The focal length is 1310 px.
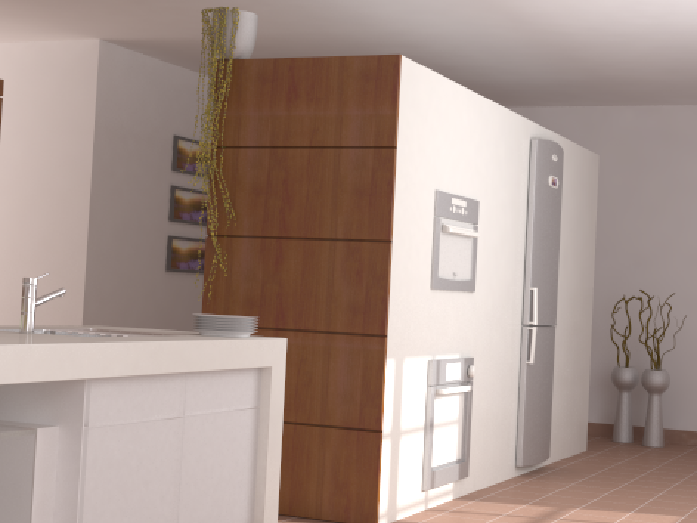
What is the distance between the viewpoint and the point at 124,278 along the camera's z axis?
8.62 metres

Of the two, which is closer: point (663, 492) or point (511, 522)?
point (511, 522)

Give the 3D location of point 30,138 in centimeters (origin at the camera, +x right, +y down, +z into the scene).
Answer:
(-206, -80, 844)

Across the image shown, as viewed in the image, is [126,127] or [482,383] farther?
[126,127]

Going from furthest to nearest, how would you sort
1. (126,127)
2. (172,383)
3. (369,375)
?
(126,127), (369,375), (172,383)

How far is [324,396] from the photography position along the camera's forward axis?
5.63 m

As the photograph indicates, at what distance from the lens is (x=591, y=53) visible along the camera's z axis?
792cm

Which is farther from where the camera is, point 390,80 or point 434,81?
point 434,81

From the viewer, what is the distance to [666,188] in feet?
32.0

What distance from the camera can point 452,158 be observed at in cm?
621

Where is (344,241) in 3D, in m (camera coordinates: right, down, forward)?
(-0.02, -0.09, 5.62)

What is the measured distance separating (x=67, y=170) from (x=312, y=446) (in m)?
3.42

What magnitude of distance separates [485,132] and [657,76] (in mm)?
2400

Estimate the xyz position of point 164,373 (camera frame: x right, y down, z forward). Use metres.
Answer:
(-0.56, 0.34, 4.00)

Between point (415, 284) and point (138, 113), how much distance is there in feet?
11.5

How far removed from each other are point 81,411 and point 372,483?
2063 mm

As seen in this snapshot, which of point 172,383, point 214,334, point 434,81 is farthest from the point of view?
point 434,81

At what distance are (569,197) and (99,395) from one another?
16.4 ft

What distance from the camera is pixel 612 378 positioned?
9554mm

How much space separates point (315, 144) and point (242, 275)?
67 centimetres

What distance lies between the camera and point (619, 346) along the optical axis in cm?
985

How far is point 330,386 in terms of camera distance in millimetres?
5622

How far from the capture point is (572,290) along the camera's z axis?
837 cm
